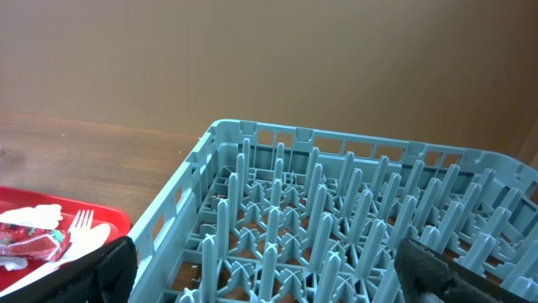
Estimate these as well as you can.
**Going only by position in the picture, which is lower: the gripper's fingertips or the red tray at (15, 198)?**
the gripper's fingertips

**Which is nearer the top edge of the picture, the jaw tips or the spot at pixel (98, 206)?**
the spot at pixel (98, 206)

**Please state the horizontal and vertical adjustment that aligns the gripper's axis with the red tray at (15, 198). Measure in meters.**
0.34 meters left, 0.14 meters down

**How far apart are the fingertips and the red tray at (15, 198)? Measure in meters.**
0.44 meters

